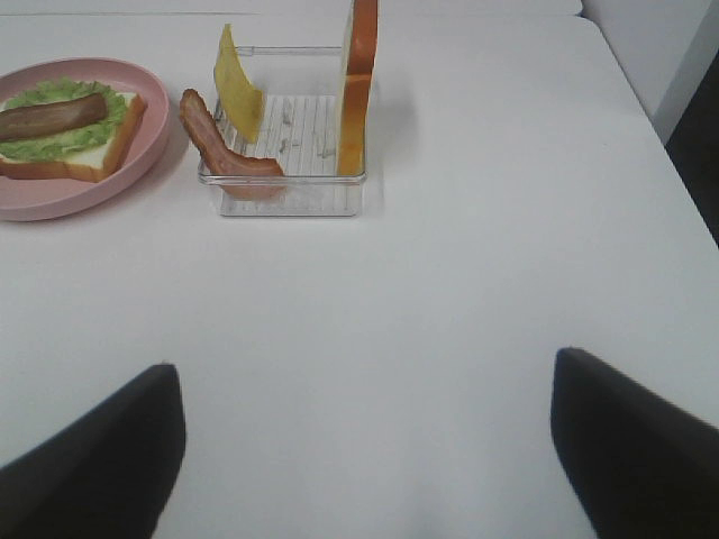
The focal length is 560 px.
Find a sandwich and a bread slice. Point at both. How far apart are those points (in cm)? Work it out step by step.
Sandwich: pixel (65, 128), depth: about 50.8 cm
Bread slice: pixel (361, 34), depth: about 40.8 cm
Gap in the image plane: about 26.9 cm
Depth gap = 50.8 - 40.8 = 10.0 cm
Total distance = sqrt(gap in the image plane^2 + depth gap^2) = sqrt(26.9^2 + 10.0^2) = 28.7 cm
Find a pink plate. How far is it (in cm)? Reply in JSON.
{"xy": [26, 199], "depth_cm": 48.4}
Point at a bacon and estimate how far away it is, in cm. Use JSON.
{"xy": [36, 120], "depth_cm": 51.0}
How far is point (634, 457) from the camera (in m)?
0.090
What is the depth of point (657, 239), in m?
0.461
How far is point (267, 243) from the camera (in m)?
0.460
